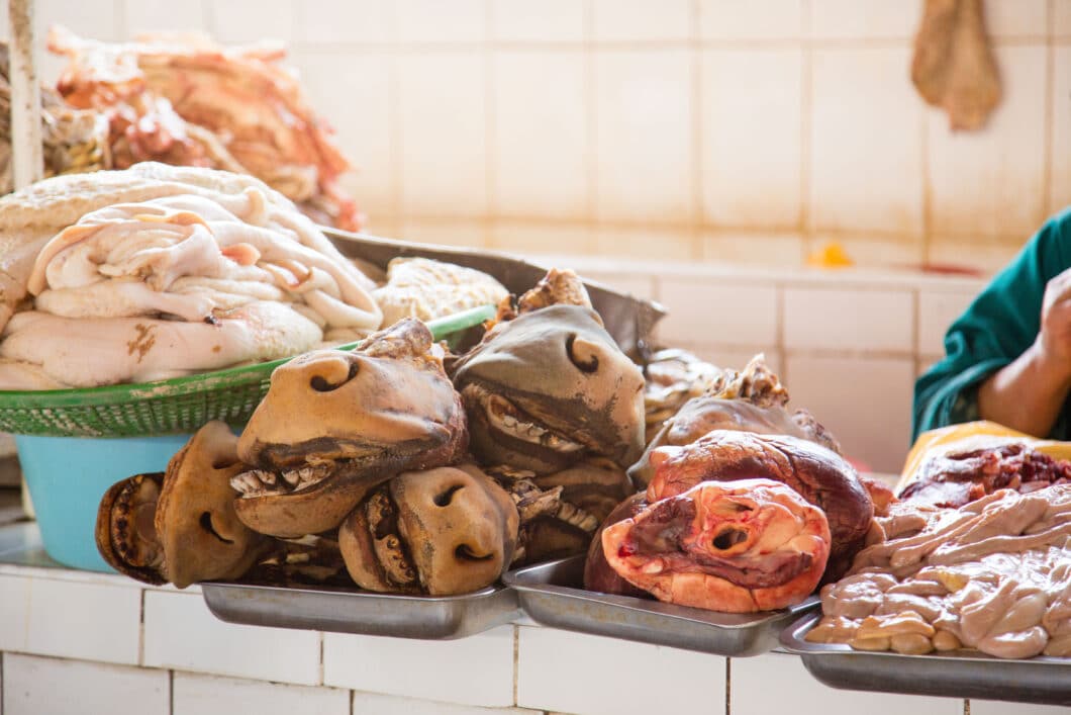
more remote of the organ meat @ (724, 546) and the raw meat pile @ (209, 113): The raw meat pile.
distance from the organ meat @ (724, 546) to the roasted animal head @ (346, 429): 0.30 m.
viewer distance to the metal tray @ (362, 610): 1.42 m.
